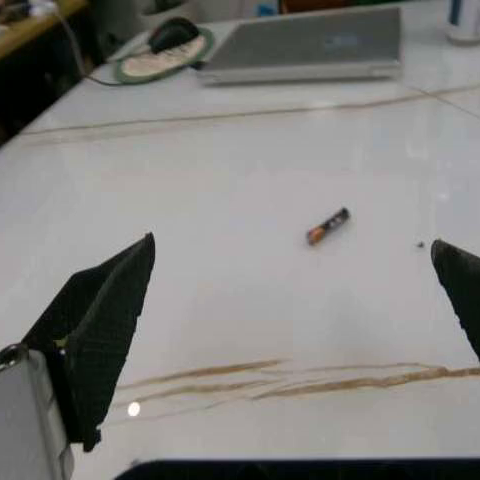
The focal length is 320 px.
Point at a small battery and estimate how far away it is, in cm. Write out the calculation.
Pixel: (327, 226)
Edge pixels: (307, 241), (349, 212)
Size in the image = √((349 - 307)² + (241 - 212)²) = 51 px
Actual size ≈ 4.3 cm
Distance from the camera = focal length · actual size / size in the image = 320 · 4.3 / 51 = 27.0 cm
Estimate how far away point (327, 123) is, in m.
0.392
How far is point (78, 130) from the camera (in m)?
0.521
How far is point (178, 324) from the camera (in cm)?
25.9
